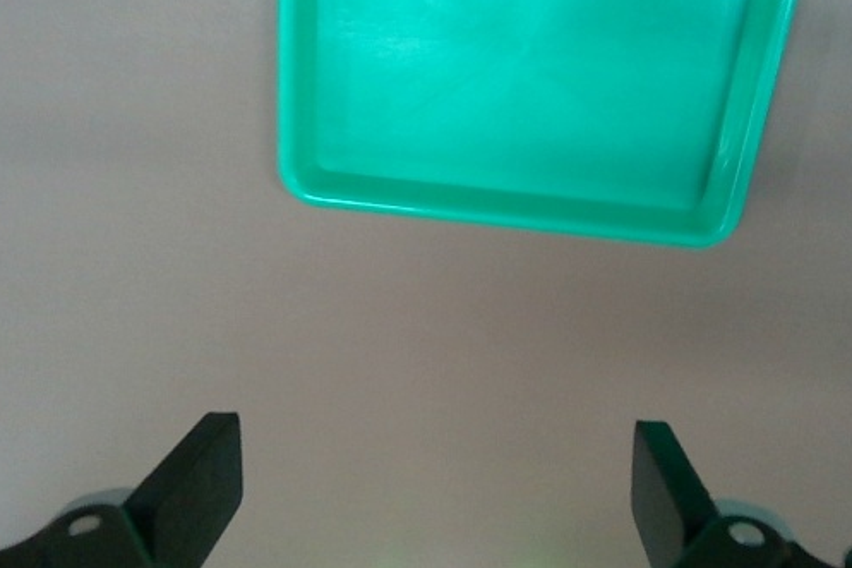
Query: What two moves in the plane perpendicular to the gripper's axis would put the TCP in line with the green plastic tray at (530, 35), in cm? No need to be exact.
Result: Correction is 4 centimeters right and 15 centimeters up.
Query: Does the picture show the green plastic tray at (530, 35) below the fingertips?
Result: No.
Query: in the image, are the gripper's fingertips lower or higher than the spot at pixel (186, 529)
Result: In the image, the gripper's fingertips appear higher than the spot at pixel (186, 529).
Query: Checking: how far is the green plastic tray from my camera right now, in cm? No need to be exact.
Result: Maybe 47 centimeters.
